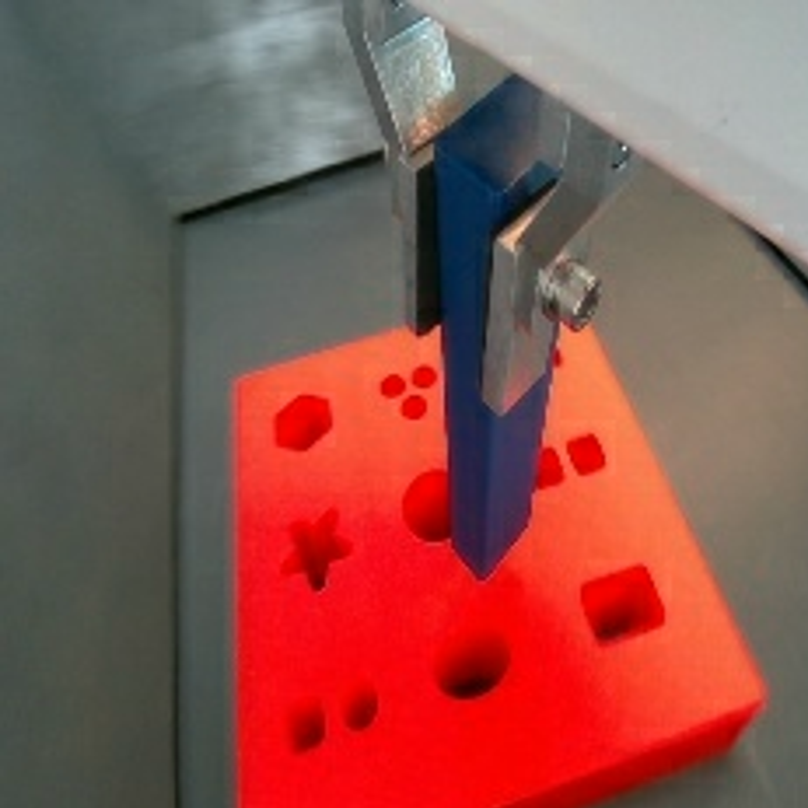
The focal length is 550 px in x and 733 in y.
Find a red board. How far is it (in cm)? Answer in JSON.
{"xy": [404, 715], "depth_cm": 24.4}
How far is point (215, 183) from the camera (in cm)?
54.3
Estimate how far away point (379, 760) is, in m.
0.235
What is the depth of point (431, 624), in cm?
26.4
